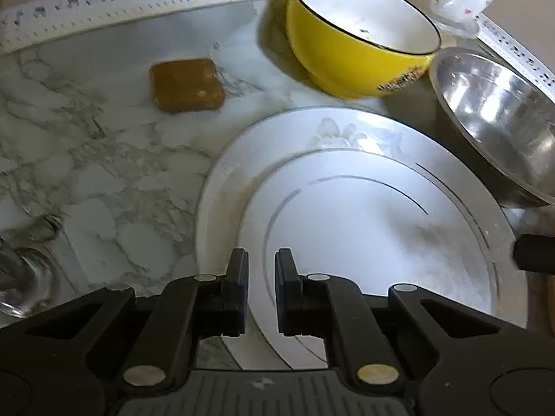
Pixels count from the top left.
**To tow the brown sponge closer to the centre of the photo, which side of it should the rope be tied to, right or left?**
right

**To get the brown sponge more centred, should the arm rotate the camera a bit right?**
no

